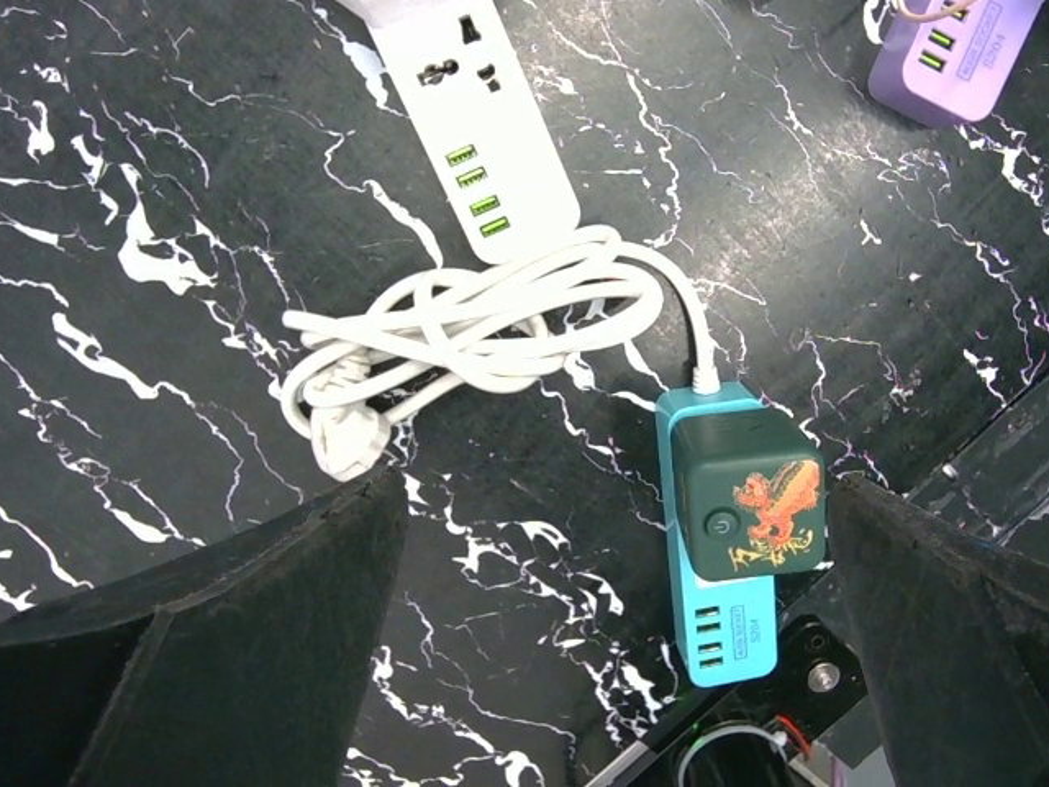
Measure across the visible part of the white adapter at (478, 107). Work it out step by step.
Real size ≈ 4.9 cm
Edges: (420, 139), (527, 82)
Apparent size = √((527 − 420)² + (139 − 82)²) = 121 px
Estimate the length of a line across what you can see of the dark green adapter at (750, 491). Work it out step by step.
Real size ≈ 7.0 cm
Edges: (742, 412), (760, 573)
Apparent size = √((760 − 742)² + (573 − 412)²) = 162 px
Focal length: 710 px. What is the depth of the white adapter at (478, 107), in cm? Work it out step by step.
Distance from the camera = focal length × real size / apparent size = 710 × 4.9 / 121 = 28.8 cm
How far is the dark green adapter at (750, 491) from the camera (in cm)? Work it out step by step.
Distance from the camera = focal length × real size / apparent size = 710 × 7.0 / 162 = 30.7 cm
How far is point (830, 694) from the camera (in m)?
0.43
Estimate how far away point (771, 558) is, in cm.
29.2
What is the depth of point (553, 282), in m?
0.32
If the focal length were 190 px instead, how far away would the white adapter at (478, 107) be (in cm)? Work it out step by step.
Distance from the camera = focal length × real size / apparent size = 190 × 4.9 / 121 = 7.7 cm
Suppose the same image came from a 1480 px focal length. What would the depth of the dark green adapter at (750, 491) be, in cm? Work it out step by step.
Distance from the camera = focal length × real size / apparent size = 1480 × 7.0 / 162 = 64.0 cm
